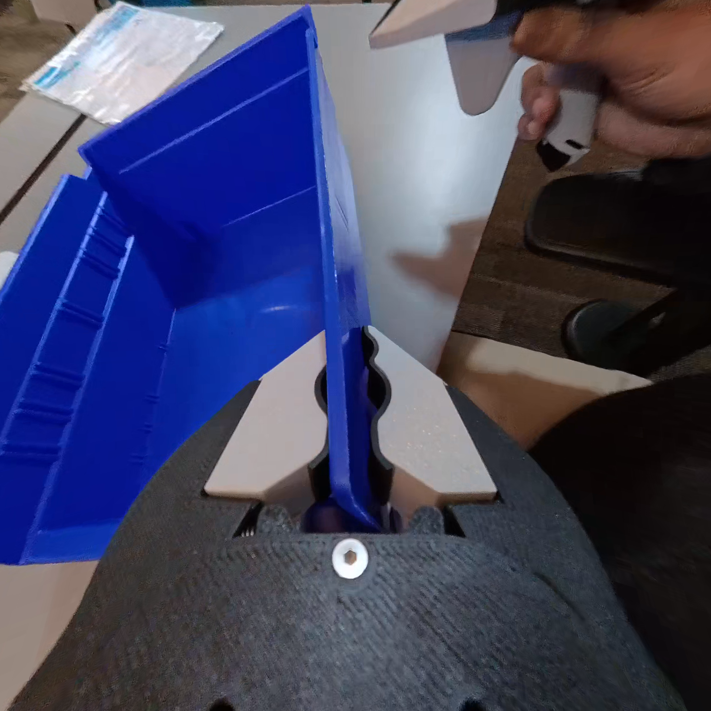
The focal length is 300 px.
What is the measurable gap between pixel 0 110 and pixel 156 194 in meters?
3.169

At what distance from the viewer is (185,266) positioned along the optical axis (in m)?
0.299

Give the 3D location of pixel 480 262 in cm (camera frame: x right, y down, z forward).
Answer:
(44.1, -32.9, 105.3)

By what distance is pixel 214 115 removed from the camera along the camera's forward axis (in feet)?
0.742

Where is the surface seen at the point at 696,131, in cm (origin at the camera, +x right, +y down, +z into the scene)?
(18.9, -12.4, 16.5)

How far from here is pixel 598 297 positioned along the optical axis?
93.8cm

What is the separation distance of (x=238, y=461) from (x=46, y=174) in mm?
586

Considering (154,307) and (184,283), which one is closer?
(154,307)

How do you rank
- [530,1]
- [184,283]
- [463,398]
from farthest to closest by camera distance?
[184,283] → [530,1] → [463,398]

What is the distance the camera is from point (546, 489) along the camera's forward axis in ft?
0.215

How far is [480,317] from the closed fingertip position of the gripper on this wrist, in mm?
946

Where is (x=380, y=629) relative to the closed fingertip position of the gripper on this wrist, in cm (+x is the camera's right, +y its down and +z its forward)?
(0.4, 5.4, -11.0)

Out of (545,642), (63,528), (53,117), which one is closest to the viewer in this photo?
(545,642)

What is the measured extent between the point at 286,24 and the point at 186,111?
0.093 metres

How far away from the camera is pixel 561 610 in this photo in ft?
0.146

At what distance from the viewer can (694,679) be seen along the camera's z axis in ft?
0.411

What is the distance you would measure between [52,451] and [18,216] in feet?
1.347

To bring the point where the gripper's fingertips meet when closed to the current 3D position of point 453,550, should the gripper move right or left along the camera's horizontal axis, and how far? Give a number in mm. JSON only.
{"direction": "right", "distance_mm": 17}

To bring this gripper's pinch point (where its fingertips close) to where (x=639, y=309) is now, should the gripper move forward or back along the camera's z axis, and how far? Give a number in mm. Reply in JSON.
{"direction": "forward", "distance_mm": 726}

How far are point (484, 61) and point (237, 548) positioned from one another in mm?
243

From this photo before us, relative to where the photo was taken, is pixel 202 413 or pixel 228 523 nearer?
pixel 228 523

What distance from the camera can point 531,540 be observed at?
56mm

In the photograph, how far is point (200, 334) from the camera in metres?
0.255

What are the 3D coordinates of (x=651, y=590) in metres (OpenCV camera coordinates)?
(0.149, 0.118, 0.150)

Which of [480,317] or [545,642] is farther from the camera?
[480,317]

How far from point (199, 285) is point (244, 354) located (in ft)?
0.346

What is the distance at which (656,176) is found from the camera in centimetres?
20.1
